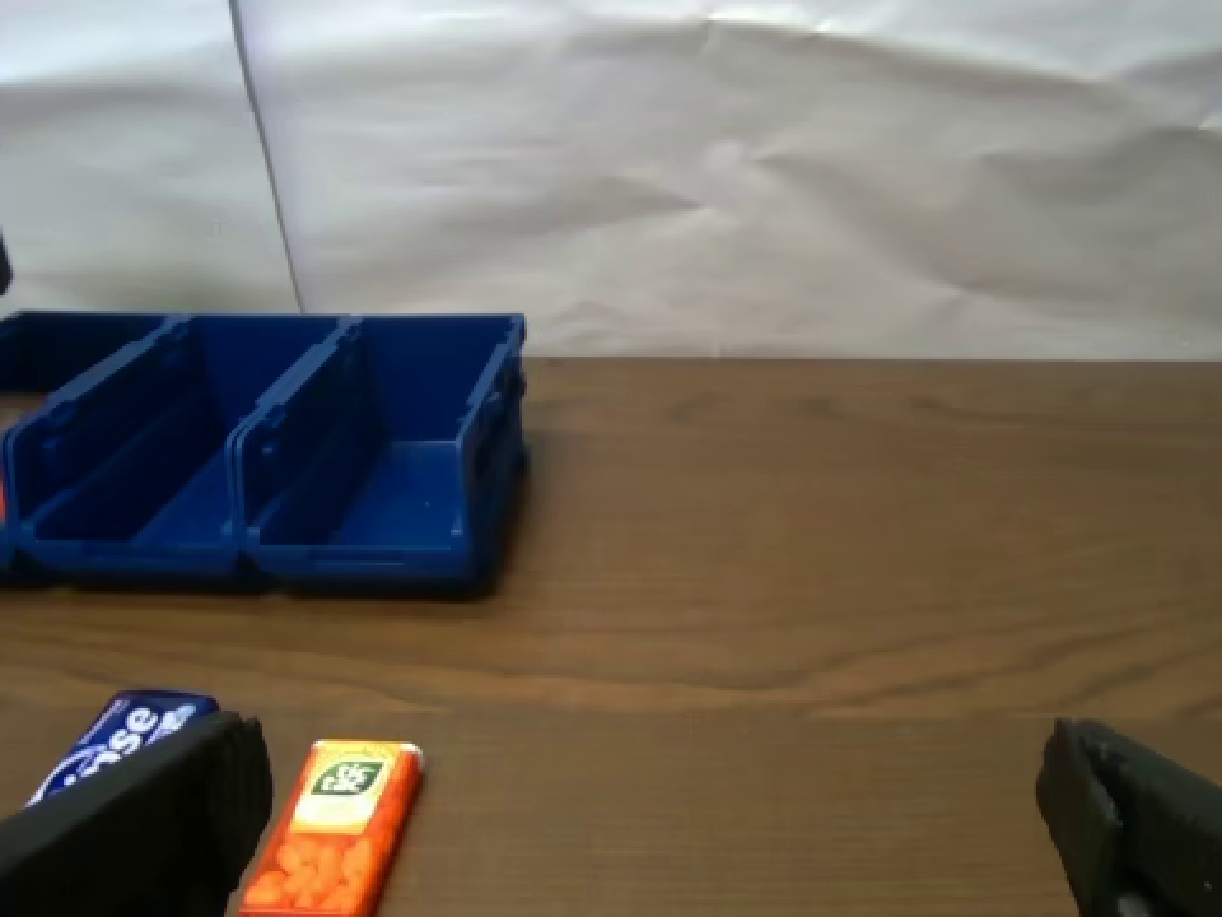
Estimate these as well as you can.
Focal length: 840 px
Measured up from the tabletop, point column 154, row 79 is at 19.1cm.
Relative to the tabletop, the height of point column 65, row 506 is 4.3cm.
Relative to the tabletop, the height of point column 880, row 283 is 6.3cm.
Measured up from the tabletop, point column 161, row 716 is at 2.5cm.
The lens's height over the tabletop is 24.8cm.
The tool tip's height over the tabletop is 17.1cm.
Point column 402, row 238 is 9.2cm above the tabletop.
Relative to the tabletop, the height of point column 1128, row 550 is 0.0cm.
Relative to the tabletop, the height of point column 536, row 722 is 0.0cm.
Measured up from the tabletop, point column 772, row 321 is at 3.4cm.
